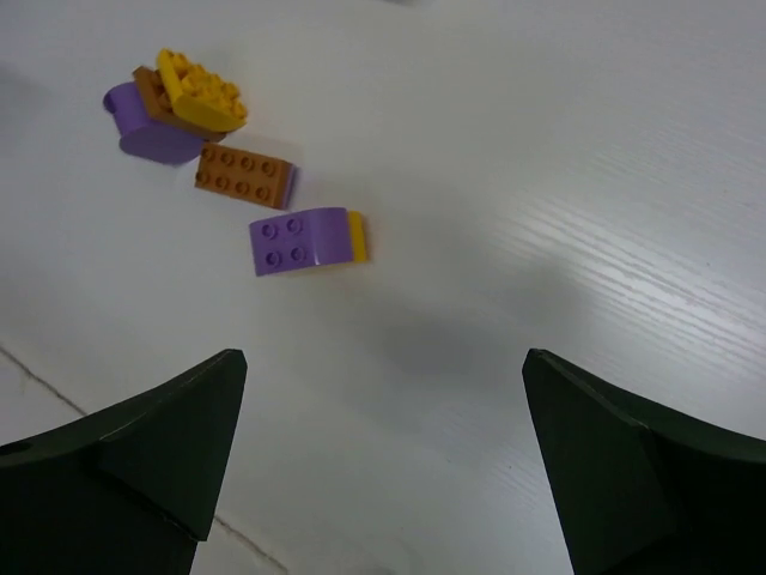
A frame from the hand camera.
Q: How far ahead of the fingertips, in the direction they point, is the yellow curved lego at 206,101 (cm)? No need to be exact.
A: About 20 cm.
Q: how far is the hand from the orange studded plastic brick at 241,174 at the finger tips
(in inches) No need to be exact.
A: Looks like 8 in.
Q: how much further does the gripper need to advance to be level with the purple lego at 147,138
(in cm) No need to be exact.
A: 19 cm ahead.
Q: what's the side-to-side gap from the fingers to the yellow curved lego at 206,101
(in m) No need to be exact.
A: Estimate: 0.11 m to the left.
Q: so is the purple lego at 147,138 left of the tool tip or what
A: yes
